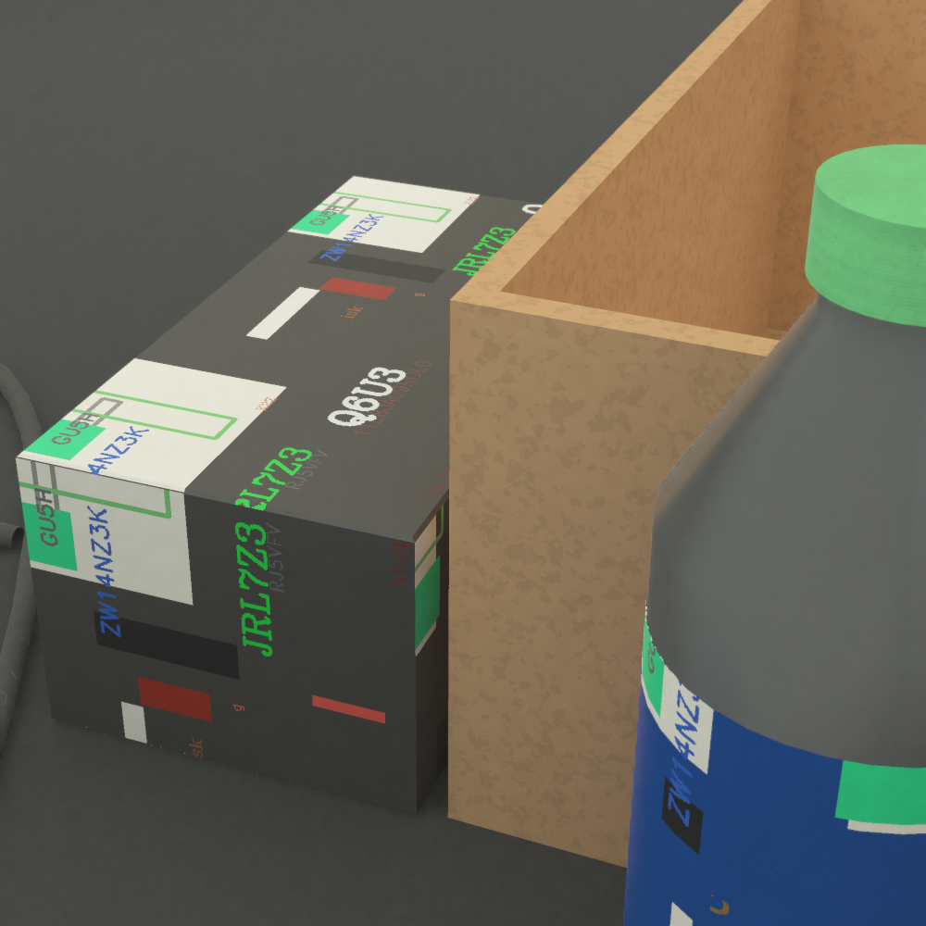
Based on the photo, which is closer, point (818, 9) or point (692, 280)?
point (692, 280)

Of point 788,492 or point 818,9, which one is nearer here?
point 788,492

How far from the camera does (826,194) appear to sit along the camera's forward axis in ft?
0.731

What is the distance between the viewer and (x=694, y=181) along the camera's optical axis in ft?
1.441

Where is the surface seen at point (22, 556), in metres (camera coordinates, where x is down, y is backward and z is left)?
(0.024, -0.449, 0.112)

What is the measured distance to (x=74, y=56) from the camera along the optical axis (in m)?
0.825

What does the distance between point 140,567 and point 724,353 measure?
0.137m

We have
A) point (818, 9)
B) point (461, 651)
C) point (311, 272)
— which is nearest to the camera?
point (461, 651)

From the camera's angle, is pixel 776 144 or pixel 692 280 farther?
pixel 776 144

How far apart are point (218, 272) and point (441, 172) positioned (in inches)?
4.89

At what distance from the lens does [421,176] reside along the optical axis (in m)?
0.695

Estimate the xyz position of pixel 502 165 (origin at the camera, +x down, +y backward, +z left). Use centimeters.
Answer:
(-11.9, -70.7, -1.6)

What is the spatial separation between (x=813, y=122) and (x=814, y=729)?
337 millimetres

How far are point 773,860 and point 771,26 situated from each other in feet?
0.991

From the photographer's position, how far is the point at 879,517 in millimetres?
225

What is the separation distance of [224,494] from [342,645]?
3.9 cm

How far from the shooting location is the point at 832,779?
23.5 cm

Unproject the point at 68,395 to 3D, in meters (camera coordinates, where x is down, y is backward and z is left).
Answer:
(-0.020, -0.535, 0.119)

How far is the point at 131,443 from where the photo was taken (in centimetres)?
36.9

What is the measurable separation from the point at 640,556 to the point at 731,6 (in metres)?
0.645

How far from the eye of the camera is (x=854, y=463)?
226 mm

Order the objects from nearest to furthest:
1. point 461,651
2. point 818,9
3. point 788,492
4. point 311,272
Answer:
1. point 788,492
2. point 461,651
3. point 311,272
4. point 818,9

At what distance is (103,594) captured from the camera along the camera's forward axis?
37.5 cm
